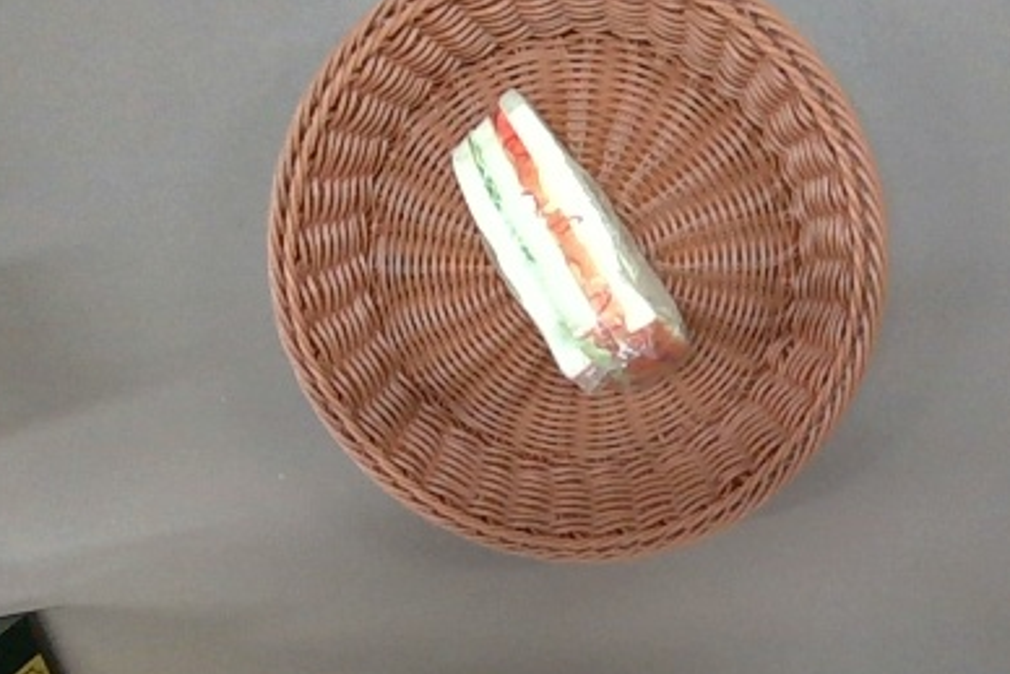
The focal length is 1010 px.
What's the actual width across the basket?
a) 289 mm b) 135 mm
a
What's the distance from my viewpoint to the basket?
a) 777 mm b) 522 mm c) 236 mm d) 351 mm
b
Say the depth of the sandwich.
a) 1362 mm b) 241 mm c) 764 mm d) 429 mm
d
